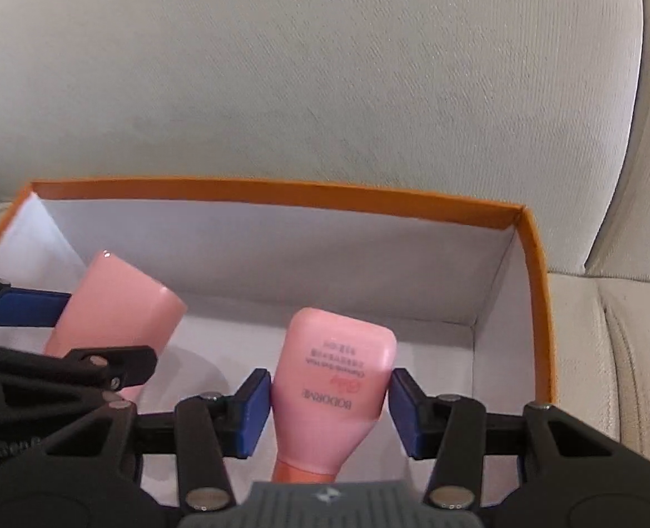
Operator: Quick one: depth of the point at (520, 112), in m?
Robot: 0.259 metres
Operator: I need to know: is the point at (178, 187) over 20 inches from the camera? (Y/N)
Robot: N
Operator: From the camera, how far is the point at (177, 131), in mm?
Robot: 320 millimetres
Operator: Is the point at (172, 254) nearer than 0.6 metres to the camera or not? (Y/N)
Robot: Y
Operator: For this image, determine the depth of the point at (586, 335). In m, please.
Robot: 0.272 metres
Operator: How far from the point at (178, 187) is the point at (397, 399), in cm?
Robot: 15.7 centimetres
